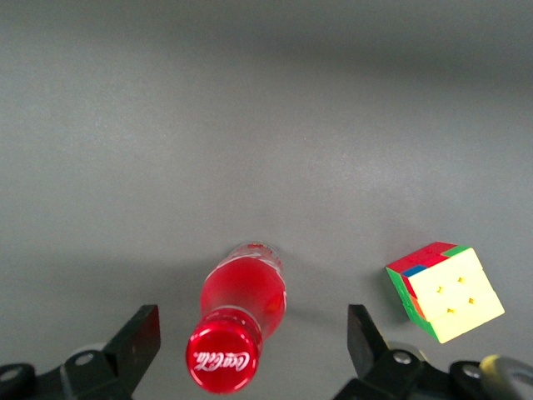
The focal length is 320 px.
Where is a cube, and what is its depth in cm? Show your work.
Position in the image: (446, 291)
Opposite edges: (423, 247), (465, 332)
Size in pixels = √((465 − 423)² + (332 − 247)²) = 95 px
Physical size ≈ 7.4 cm
Depth = focal length × physical size / size in pixels = 320 × 7.4 / 95 = 24.9 cm
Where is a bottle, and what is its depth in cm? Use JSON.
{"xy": [236, 316], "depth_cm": 12.8}
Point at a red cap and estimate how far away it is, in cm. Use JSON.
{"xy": [219, 361], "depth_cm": 11.7}
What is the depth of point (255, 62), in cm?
30.6
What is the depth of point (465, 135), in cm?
30.1
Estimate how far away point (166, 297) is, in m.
0.303
